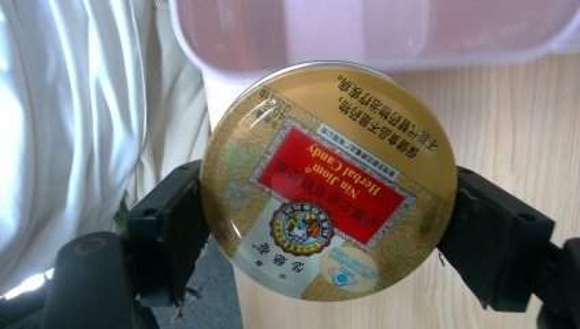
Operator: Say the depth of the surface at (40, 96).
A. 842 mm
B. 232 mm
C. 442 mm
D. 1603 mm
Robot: B. 232 mm
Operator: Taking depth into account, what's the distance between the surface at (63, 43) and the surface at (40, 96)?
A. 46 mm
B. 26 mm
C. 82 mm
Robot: A. 46 mm
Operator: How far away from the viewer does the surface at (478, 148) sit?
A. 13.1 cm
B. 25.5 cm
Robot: B. 25.5 cm
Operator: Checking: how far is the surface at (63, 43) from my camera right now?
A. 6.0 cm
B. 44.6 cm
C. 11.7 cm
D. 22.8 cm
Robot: D. 22.8 cm
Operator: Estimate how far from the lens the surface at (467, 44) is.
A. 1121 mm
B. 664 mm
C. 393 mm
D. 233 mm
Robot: D. 233 mm
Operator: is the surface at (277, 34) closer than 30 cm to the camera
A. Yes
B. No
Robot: A. Yes
